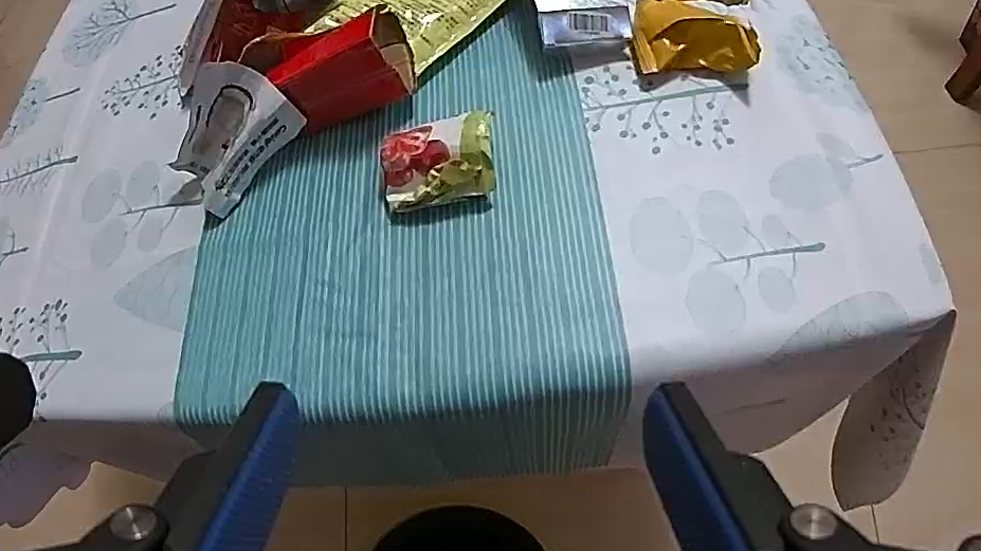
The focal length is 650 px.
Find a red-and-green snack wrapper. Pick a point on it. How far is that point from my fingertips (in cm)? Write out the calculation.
Where the fingertips would meet: at (476, 401), depth ≈ 12.9 cm
Red-and-green snack wrapper: at (430, 165), depth ≈ 33.0 cm
Ahead = object depth - fingertip depth = 33.0 - 12.9 = 20.1 cm
Right of the fingertips ≈ -2.2 cm
Down from the fingertips ≈ -6.6 cm
Straight-line distance = √(ahead² + right² + down²) = √(20.1² + (-2.2)² + (-6.6)²) = 21.3 cm
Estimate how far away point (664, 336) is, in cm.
28.5
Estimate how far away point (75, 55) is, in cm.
48.7
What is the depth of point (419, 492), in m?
0.877
